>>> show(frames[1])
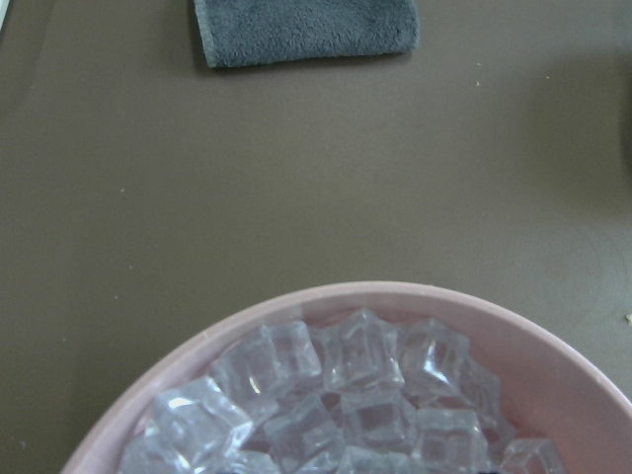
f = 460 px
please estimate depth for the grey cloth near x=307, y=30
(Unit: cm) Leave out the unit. 25.1
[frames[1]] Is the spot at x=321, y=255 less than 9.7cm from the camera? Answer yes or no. no
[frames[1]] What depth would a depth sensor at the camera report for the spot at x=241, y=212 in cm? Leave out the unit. 24.0
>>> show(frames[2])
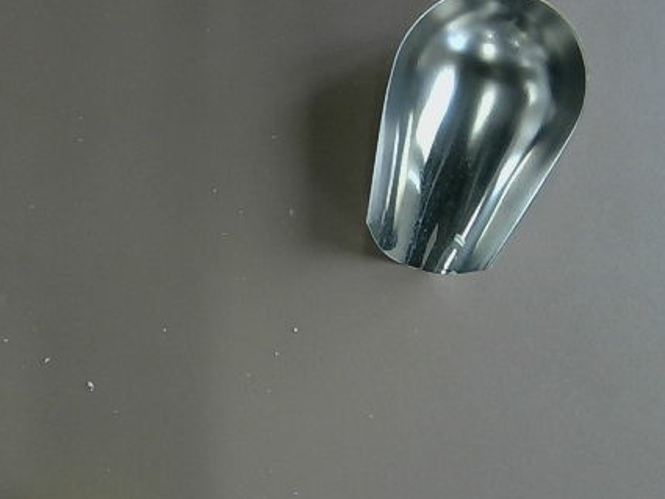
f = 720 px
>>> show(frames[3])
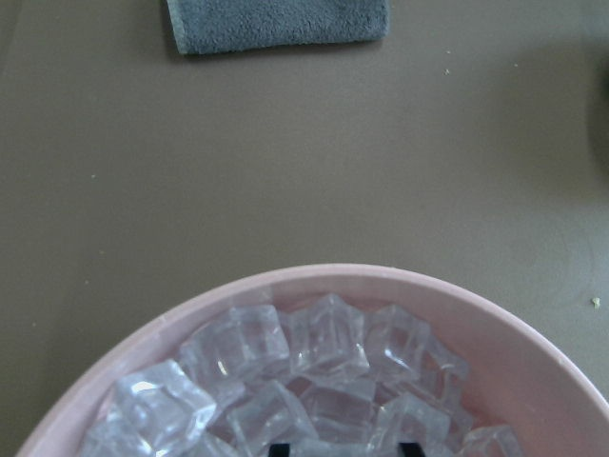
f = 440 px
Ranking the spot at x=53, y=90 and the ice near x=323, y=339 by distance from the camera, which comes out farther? spot at x=53, y=90
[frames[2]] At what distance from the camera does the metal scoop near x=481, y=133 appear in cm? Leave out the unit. 38.2
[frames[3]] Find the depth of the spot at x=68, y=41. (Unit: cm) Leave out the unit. 23.9
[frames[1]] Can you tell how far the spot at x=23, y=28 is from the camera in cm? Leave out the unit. 24.6
